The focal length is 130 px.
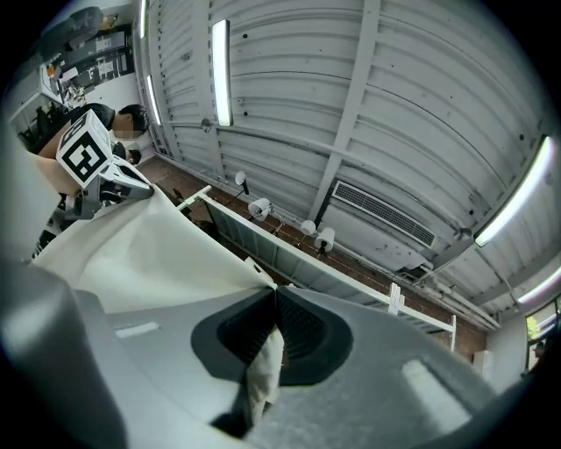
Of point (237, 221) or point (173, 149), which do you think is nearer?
point (237, 221)

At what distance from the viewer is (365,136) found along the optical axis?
94.9 cm

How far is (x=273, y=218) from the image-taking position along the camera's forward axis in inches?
75.35

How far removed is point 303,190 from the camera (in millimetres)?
1764

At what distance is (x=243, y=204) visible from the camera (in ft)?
6.72

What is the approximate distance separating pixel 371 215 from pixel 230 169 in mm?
2343

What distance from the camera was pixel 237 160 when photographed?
2.05 m

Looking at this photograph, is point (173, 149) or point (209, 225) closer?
point (209, 225)

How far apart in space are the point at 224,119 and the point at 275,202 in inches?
55.47

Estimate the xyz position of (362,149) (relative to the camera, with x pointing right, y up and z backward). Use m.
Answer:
(0.806, 0.691, -1.044)

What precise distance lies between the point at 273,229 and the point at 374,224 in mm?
1229

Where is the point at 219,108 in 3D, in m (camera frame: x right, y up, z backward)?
(-0.626, 1.218, -1.088)

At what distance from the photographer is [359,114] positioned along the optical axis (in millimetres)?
852

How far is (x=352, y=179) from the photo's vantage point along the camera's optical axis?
129.7cm

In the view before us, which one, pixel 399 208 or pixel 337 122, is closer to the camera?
pixel 337 122

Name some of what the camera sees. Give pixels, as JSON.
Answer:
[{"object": "cloth", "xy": [263, 373]}]

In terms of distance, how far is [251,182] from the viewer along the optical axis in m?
2.24

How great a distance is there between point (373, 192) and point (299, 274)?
117.2 cm
